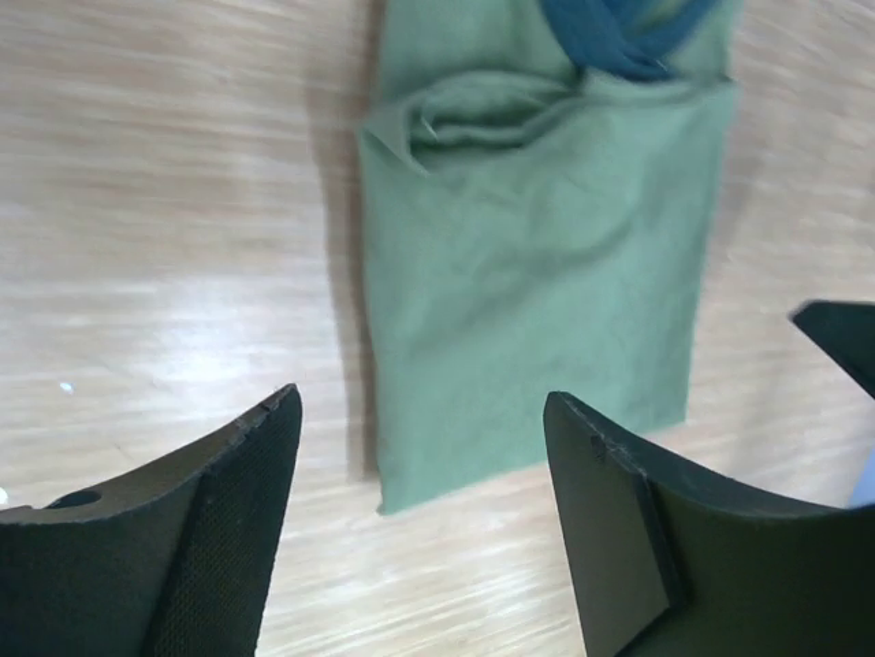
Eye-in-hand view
Prompt: The green cloth at pixel (x=539, y=192) to the left of the fingertips? Return a boolean.
Response: false

Prompt: Considering only the image, should the blue garment at pixel (x=599, y=37) be slid left or right to align with the gripper?
Response: left

